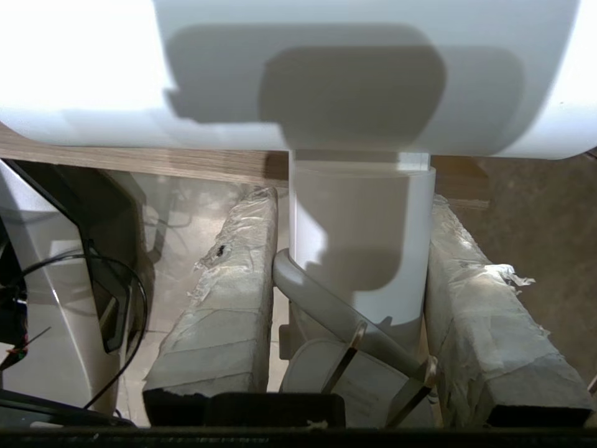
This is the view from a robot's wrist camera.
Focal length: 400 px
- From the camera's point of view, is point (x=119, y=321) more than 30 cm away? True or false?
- True.
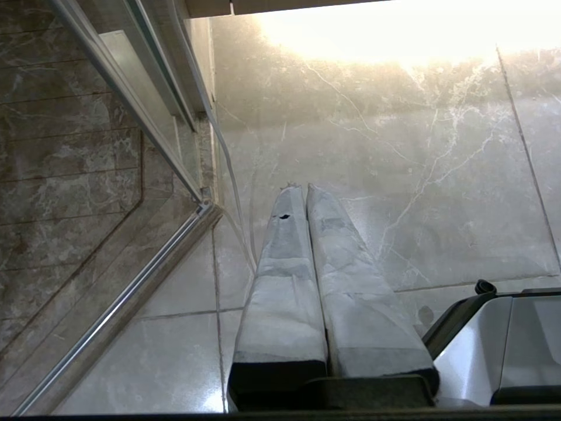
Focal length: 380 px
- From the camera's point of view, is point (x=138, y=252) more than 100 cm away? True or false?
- False.
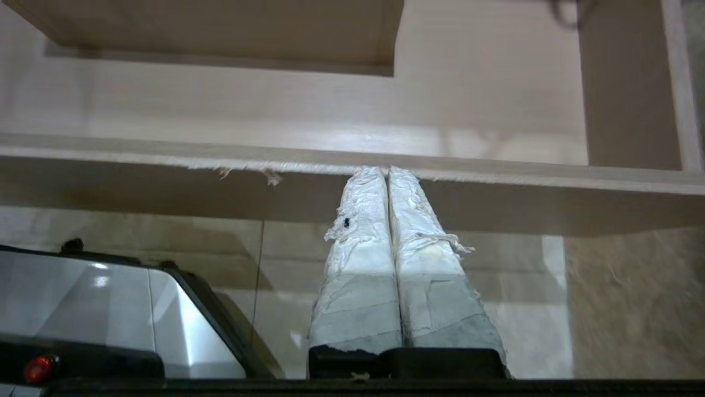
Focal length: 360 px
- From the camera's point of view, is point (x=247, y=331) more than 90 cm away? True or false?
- False.
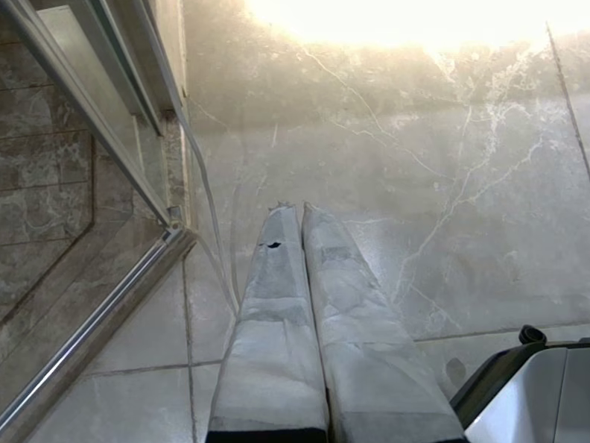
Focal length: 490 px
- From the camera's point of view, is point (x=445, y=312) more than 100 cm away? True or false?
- False.
